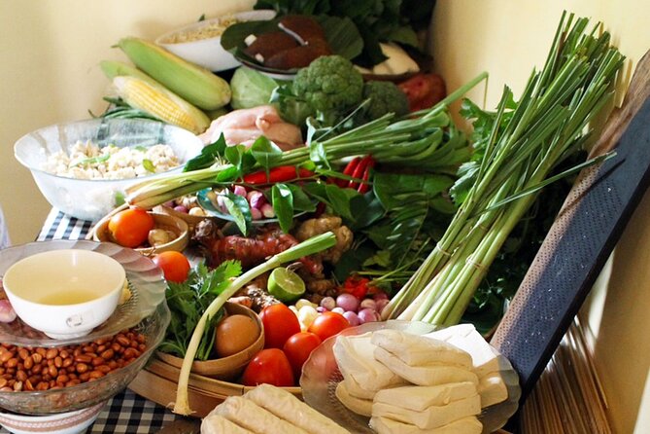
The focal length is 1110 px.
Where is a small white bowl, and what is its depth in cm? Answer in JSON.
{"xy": [209, 46], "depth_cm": 201.1}
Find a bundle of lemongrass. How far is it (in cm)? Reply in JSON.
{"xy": [514, 168], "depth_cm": 132.5}
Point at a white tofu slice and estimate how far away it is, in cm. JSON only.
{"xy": [430, 413], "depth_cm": 113.5}
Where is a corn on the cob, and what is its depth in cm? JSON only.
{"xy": [178, 74], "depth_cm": 196.9}
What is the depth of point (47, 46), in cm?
212.1
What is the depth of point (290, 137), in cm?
175.5
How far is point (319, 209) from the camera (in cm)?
153.8
